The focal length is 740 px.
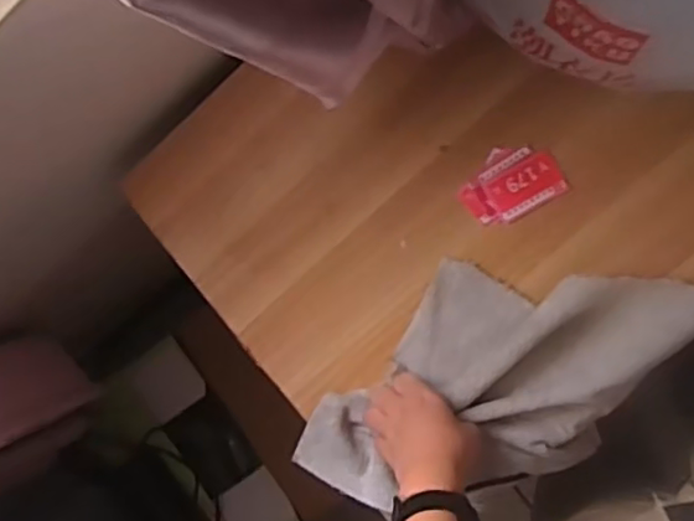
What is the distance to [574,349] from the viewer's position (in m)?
0.708

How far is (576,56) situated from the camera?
59.6 cm

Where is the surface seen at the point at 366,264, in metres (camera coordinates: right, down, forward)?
(0.020, 0.004, 0.756)

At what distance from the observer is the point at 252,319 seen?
2.539 ft

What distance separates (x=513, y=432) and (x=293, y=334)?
24.2cm

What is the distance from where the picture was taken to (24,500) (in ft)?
3.820

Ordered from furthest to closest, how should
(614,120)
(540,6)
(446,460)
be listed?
(614,120) → (446,460) → (540,6)

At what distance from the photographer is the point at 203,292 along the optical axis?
2.526 feet

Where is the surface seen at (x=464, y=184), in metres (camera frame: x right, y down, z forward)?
(0.116, -0.076, 0.731)

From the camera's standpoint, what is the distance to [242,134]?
76.1 cm

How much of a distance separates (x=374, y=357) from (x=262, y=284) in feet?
0.460

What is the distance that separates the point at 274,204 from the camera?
0.771 meters

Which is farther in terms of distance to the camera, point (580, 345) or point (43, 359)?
point (43, 359)

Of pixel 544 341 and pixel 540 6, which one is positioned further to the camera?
pixel 544 341

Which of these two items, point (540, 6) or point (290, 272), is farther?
point (290, 272)

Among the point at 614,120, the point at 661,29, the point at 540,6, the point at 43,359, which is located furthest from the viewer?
the point at 43,359

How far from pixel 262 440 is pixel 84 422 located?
358 millimetres

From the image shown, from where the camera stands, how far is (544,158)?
2.350ft

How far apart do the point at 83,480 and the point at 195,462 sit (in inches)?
13.14

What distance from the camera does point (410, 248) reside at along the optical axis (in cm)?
74.4

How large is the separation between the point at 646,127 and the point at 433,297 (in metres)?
0.256

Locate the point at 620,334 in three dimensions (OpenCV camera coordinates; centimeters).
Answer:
(25.9, 7.0, 69.7)

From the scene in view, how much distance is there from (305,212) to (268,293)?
93 millimetres
